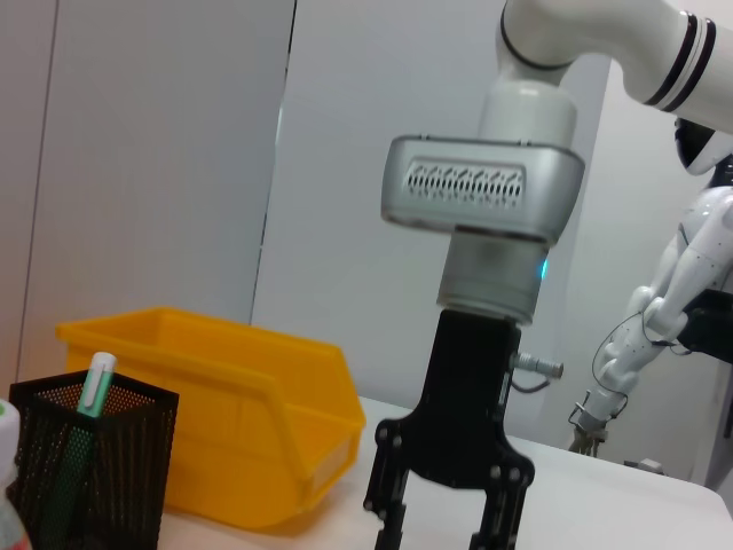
How do the spot at (297, 26) and the spot at (265, 437) compare, which is closer to the camera?

spot at (265, 437)

the depth at the spot at (625, 342) in millimetres?

1926

What is the depth value of the spot at (262, 224) in millimetres?

941

Which object has the greater depth, the spot at (412, 32) or the spot at (637, 448)?

spot at (637, 448)

Camera-to-spot at (255, 343) range in millimetres?

624

From the spot at (262, 224), how far is the spot at (297, 26) in millimetres?

260

